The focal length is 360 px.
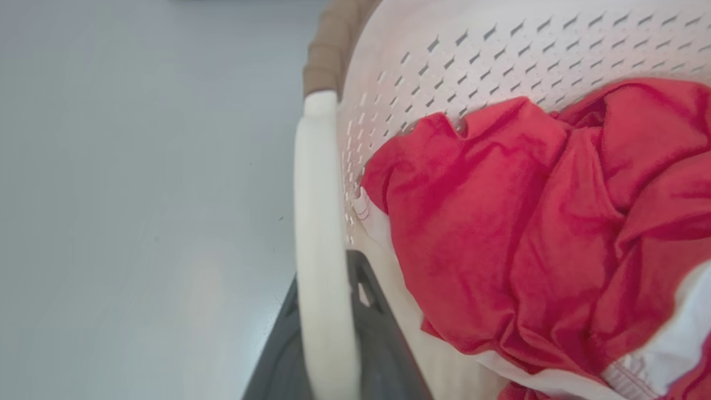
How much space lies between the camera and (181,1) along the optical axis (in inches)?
8.93

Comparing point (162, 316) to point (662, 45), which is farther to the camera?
point (162, 316)

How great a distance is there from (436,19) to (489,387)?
0.653 feet

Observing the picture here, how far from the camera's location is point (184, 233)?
0.21 m

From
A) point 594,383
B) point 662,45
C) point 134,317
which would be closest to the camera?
point 594,383

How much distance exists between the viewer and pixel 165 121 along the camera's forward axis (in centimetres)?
22.0

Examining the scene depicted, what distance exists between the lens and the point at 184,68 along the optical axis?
22.4 cm

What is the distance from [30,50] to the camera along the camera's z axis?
0.705 feet

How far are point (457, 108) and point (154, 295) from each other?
0.21m

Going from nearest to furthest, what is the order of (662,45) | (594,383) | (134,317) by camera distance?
(594,383)
(662,45)
(134,317)

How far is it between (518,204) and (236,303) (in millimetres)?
180

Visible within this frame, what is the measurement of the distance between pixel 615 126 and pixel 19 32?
0.37 m

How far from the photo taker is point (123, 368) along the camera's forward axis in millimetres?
204

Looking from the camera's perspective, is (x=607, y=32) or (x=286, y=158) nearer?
(x=607, y=32)

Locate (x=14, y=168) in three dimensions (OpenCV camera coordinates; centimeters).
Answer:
(-21.5, -2.0, 20.8)

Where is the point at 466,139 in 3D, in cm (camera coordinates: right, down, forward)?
(6.5, -3.6, 21.5)

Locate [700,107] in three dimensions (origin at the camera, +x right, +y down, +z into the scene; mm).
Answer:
(181, -49, 188)

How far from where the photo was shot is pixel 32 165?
20.9 centimetres

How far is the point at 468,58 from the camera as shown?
0.557 feet

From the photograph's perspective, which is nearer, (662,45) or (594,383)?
(594,383)

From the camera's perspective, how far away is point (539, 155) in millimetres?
211

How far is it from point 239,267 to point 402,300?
10.3 cm

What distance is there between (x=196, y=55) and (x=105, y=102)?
6.5 cm
